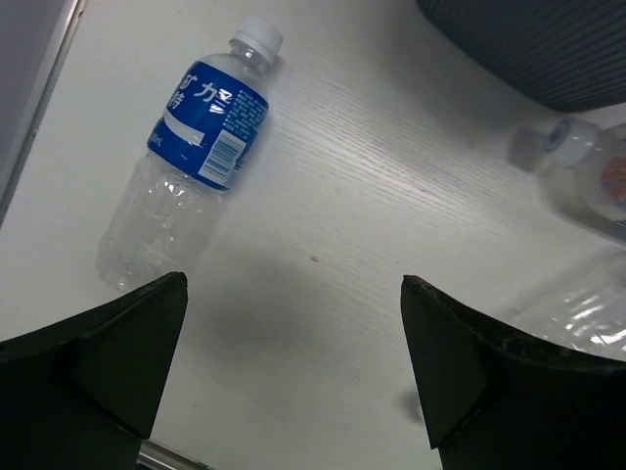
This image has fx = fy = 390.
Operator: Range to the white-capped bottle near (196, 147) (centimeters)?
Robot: 24.8 centimeters.
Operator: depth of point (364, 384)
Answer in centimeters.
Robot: 32.2 centimeters.
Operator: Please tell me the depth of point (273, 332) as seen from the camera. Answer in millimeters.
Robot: 321 millimeters.
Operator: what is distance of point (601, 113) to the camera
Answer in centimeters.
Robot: 29.4 centimeters.
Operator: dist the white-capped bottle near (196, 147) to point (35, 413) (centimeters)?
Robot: 20.2 centimeters.
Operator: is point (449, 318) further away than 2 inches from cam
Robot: Yes.
